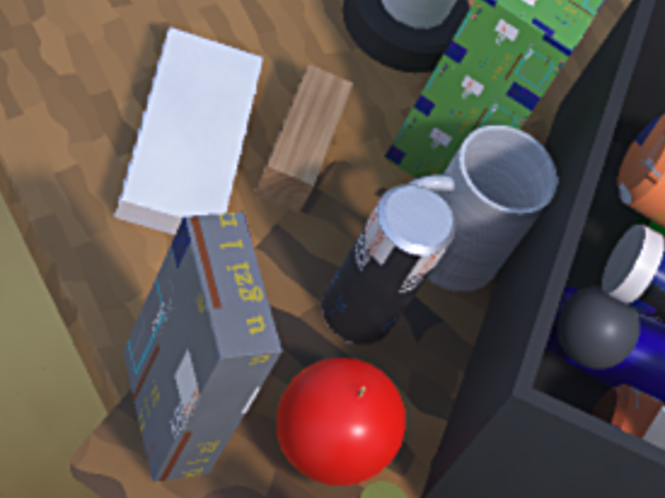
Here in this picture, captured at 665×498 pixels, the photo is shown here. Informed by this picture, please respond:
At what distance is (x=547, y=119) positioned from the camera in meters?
1.397

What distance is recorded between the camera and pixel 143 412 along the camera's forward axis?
115.1 centimetres

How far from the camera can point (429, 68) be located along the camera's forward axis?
4.513 ft

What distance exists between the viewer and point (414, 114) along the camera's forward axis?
4.193 feet

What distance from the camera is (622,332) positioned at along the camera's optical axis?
1178 mm

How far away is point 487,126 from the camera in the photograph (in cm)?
122.7

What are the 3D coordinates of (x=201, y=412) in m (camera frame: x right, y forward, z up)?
(-0.076, 1.065, -0.096)

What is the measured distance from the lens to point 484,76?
1.215m

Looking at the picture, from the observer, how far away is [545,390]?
4.141ft

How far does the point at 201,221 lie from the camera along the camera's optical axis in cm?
104.5
